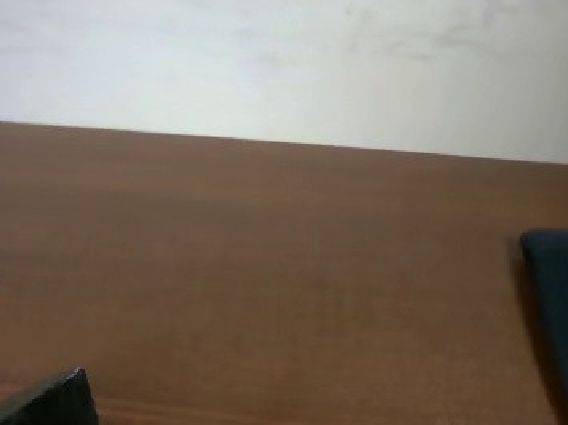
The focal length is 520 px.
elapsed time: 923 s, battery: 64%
- Quick check: how far is the point at (508, 345) from the point at (464, 55)? (in cm) No need to be exact. Don't use digits.
- Thirty-four centimetres.
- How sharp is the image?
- The image is rather soft and blurry.
- Which is further off, the point at (138, 363) or the point at (181, 26)?
- The point at (181, 26).
- Estimate depth: the white wall at (306, 16). (in cm) No need to be exact. Don't use digits.
- Fifty-five centimetres.
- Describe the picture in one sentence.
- A mostly bare brown surface with a pale, marked area beyond it, a dark object partly in view at the right edge, and a dark tip at the lower left corner.
- What is the Euclidean distance between the white wall at (306, 16) and the point at (37, 259)? (in cm) No need to be exact. Don't use digits.
- Thirty-five centimetres.
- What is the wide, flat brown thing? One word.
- Surface
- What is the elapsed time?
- 923 s
